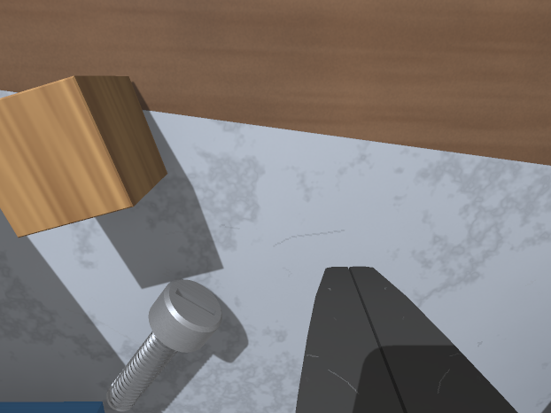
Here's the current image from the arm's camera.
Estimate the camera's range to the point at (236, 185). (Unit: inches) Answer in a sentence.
The camera is separated from the point at (236, 185) by 4.4 in.
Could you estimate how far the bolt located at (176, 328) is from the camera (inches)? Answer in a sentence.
The distance between the lens and the bolt located at (176, 328) is 4.1 in.
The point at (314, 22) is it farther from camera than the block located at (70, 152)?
Yep.
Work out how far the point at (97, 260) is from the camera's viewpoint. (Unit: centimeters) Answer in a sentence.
The camera is separated from the point at (97, 260) by 12.1 cm.
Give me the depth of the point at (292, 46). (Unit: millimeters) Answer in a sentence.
Looking through the camera, the point at (292, 46) is about 98 mm away.
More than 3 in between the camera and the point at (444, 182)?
Yep.
